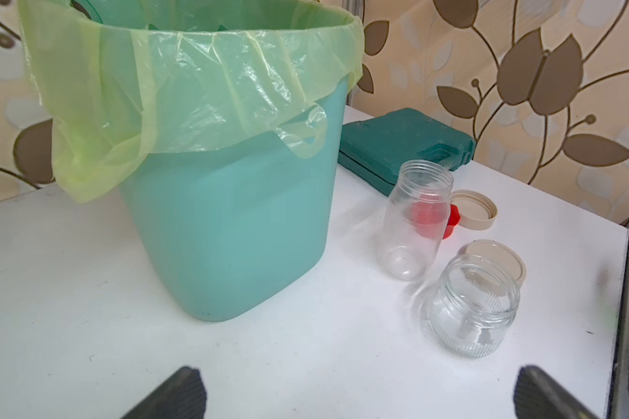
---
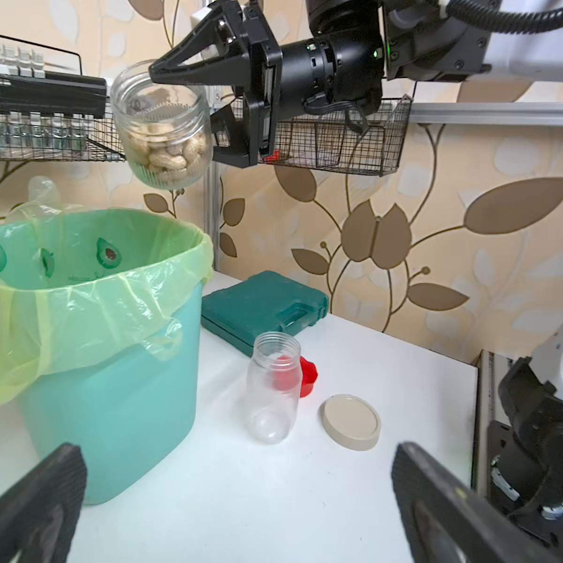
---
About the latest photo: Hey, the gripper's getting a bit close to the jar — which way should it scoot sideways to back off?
right
